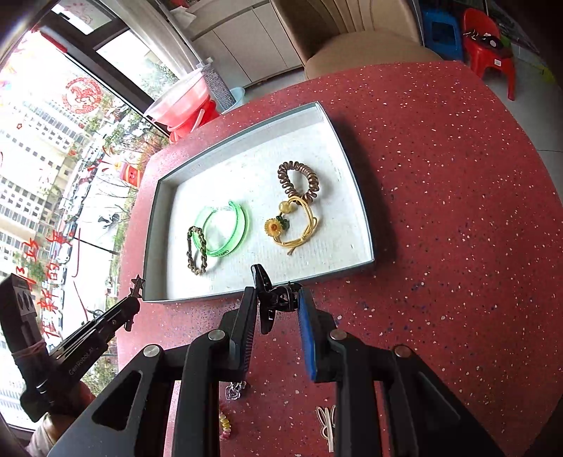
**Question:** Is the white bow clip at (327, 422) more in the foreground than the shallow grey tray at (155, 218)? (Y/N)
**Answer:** Y

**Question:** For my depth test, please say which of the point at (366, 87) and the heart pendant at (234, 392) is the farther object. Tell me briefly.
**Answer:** The point at (366, 87) is the more distant one.

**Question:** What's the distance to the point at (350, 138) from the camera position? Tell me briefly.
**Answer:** The depth is 234 millimetres.

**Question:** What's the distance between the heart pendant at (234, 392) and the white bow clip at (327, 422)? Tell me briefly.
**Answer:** Approximately 104 millimetres.

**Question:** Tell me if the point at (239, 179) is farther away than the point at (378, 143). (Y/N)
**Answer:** Y

